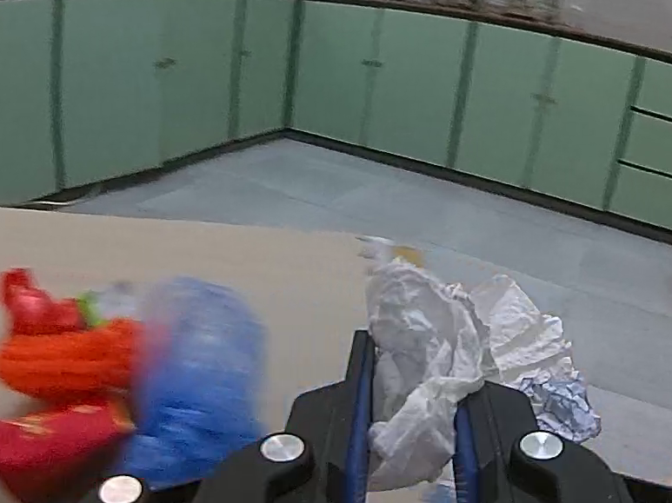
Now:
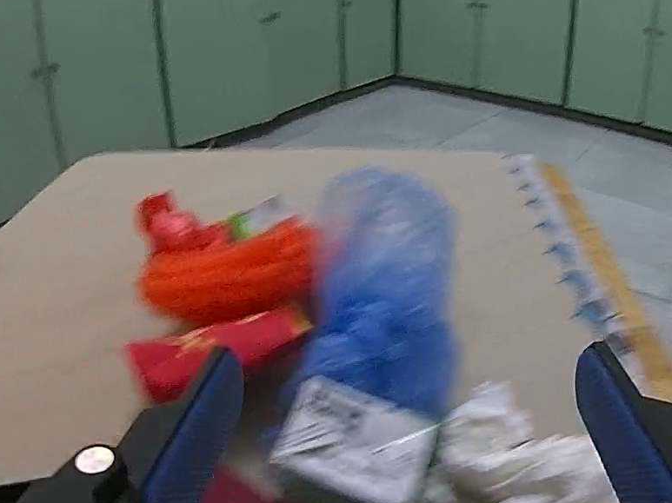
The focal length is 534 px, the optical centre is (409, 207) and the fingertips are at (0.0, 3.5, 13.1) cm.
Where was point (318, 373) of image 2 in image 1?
[136, 470]
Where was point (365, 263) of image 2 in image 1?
[182, 369]
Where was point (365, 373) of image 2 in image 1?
[179, 472]
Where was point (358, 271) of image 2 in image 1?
[175, 376]
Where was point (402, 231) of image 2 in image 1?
[217, 341]
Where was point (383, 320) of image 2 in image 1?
[196, 425]
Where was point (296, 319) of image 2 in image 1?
[121, 414]
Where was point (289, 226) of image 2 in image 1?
[121, 324]
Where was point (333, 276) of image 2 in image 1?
[153, 379]
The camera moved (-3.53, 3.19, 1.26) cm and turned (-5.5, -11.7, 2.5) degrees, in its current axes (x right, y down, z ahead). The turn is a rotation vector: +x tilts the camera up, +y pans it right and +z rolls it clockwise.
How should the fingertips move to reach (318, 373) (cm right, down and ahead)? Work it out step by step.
Match in image 1: (136, 470)
Lens distortion: too large to triangulate
Depth by eye ≈ 20.9 cm
Right of the camera ≈ -3.7 cm
Down from the camera ≈ 6.8 cm
Offset = (right, down, depth) - fingertips = (-3.7, 6.8, 20.9) - (0.0, 3.5, 13.1) = (-3.7, 3.3, 7.8) cm
Is that point where the fingertips would close? no
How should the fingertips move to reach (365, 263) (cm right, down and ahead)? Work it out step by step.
Match in image 1: (182, 369)
Lens distortion: too large to triangulate
Depth by eye ≈ 23.1 cm
Right of the camera = (x - centre x) * depth / focal length = (365 - 409) * 23.1 / 534 = -1.9 cm
Down from the camera = (y - centre y) * depth / focal length = (263 - 207) * 23.1 / 534 = 2.4 cm
Offset = (right, down, depth) - fingertips = (-1.9, 2.4, 23.1) - (0.0, 3.5, 13.1) = (-1.9, -1.1, 10.0) cm
Is that point where the fingertips would close? no
